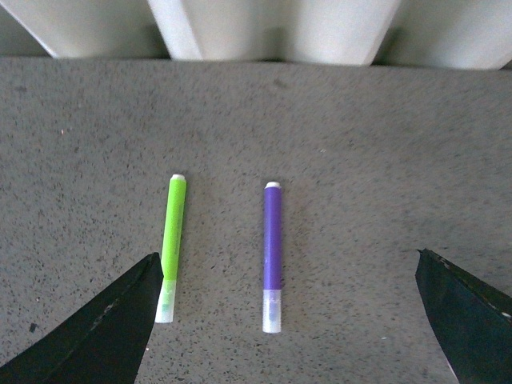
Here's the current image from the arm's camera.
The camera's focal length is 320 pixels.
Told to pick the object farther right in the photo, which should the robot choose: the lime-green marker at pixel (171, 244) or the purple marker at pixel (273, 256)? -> the purple marker
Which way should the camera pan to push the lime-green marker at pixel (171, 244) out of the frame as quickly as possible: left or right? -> right
